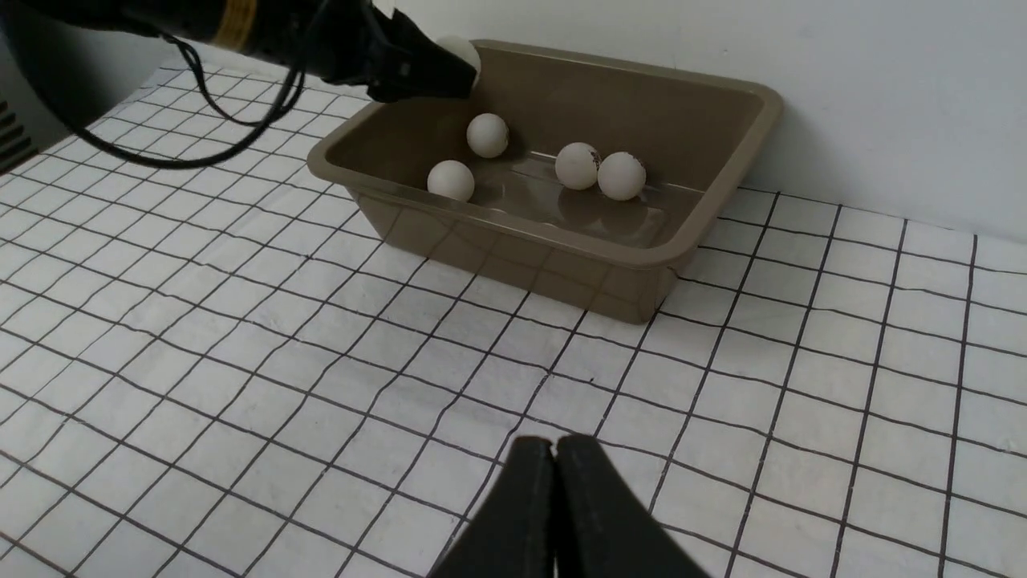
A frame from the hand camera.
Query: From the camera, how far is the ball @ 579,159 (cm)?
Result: 62.1 cm
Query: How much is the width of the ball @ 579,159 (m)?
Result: 0.038 m
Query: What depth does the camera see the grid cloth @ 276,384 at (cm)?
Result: 51.9 cm
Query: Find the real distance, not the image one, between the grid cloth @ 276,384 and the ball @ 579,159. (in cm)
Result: 30.5 cm
